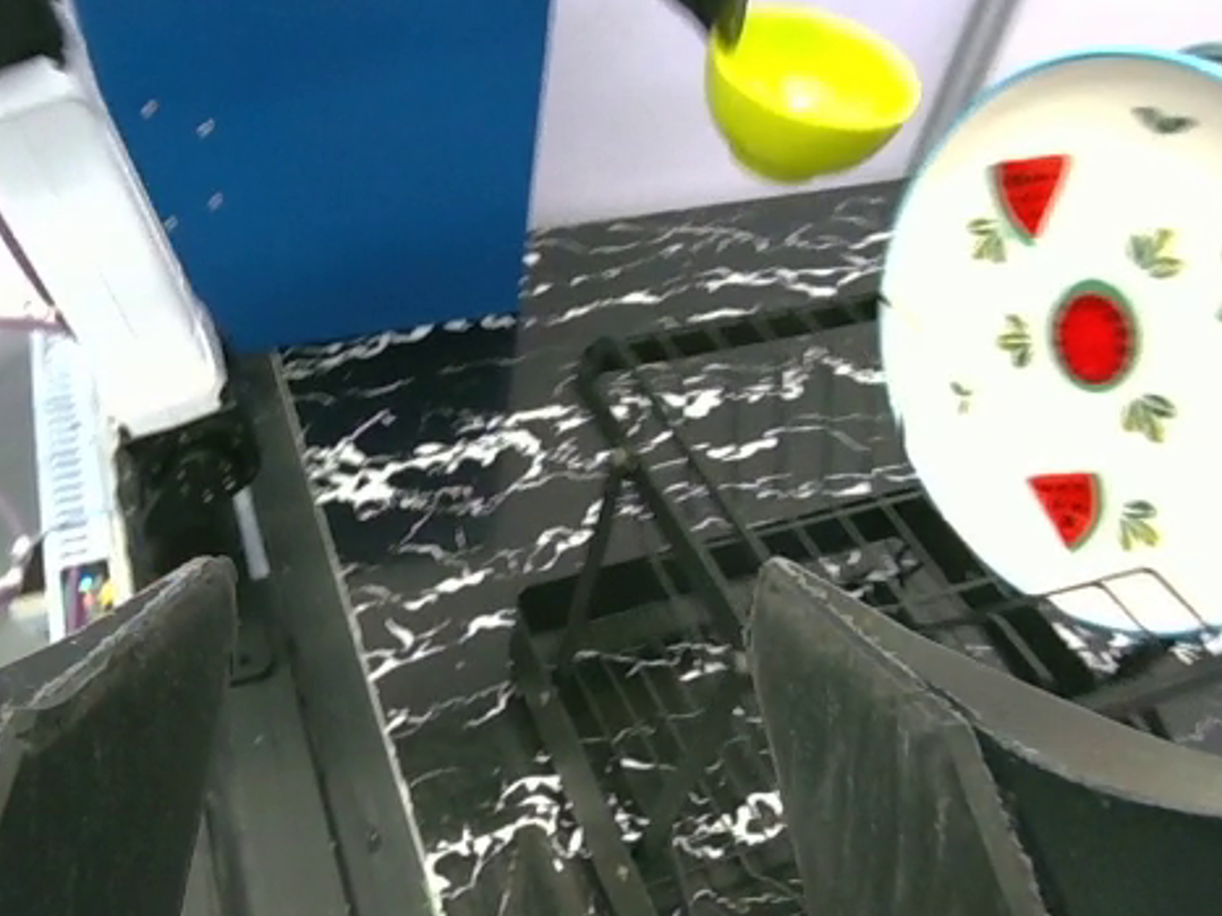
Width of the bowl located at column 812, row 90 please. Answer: 10.6 centimeters.
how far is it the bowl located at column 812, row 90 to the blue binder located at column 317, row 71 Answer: 29.3 centimeters.
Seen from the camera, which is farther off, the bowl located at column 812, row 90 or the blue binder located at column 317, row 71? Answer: The blue binder.
